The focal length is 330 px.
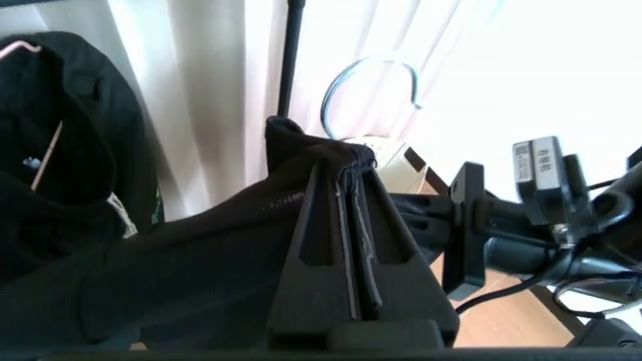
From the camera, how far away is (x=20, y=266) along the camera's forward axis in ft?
1.050

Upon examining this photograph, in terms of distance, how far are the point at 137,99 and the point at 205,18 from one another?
0.612 ft

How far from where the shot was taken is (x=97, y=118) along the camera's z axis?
0.443 m

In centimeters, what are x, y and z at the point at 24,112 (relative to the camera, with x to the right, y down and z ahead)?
(-33.3, -8.0, 36.9)

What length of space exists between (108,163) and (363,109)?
2.477 ft

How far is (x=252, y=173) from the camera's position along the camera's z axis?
102.1cm

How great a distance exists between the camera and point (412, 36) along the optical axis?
2.767 ft

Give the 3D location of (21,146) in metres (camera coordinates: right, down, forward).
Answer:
(-0.335, -0.040, 0.368)

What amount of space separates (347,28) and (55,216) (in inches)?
26.14

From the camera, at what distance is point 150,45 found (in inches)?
20.82

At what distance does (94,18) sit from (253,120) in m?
0.416

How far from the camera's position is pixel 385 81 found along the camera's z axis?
94.3cm

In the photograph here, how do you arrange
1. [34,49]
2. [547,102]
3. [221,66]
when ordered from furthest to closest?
[547,102] → [221,66] → [34,49]

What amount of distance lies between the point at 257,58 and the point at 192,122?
0.735 ft

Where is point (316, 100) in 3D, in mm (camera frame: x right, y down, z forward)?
(1, -228, 911)

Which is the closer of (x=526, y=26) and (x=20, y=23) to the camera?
(x=20, y=23)

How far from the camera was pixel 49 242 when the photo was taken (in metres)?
0.347

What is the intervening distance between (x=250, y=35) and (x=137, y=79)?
0.216 meters

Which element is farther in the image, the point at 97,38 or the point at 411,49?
the point at 411,49

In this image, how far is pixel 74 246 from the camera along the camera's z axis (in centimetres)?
38.3

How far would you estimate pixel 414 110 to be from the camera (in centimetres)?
114.7

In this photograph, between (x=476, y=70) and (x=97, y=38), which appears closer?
(x=97, y=38)

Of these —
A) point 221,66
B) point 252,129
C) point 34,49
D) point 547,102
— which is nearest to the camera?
point 34,49
